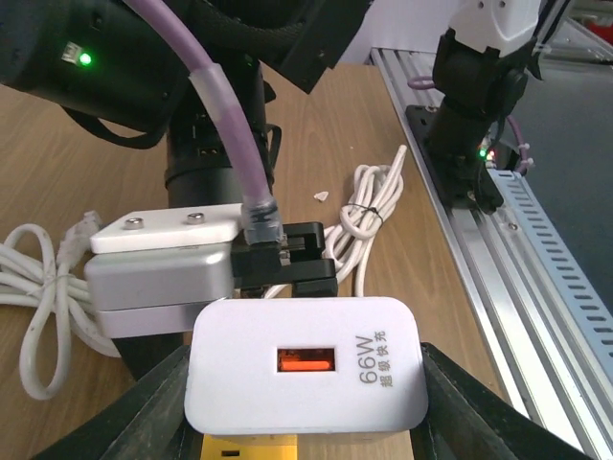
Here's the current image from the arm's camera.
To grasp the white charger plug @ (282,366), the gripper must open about 1 in.
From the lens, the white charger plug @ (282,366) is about 3 in away.
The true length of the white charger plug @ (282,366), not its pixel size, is 2 in.
